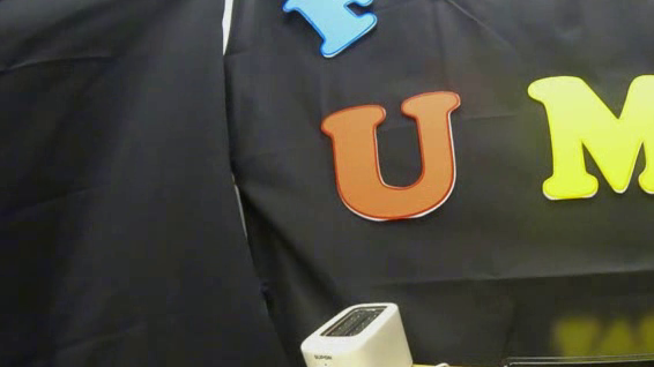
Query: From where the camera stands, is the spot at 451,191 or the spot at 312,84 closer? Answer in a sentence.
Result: Between the spot at 451,191 and the spot at 312,84, the one more in the foreground is the spot at 451,191.
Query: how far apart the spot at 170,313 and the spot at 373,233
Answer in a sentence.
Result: The estimated distance from the spot at 373,233 to the spot at 170,313 is 45.7 centimetres.
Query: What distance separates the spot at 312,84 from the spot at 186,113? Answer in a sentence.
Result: As the crow flies, the spot at 312,84 to the spot at 186,113 is 30.1 centimetres.
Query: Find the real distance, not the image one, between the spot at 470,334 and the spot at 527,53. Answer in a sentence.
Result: The vector from the spot at 470,334 to the spot at 527,53 has a length of 67.8 centimetres.
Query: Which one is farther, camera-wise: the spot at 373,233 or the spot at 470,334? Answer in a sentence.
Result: Depth comparison of the spot at 373,233 and the spot at 470,334: the farther is the spot at 373,233.
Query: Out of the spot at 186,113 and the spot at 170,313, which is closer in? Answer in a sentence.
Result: Of the spot at 186,113 and the spot at 170,313, nearest the camera position is the spot at 170,313.
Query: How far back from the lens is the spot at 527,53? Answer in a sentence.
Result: The z-distance from the camera to the spot at 527,53 is 66.0 centimetres.
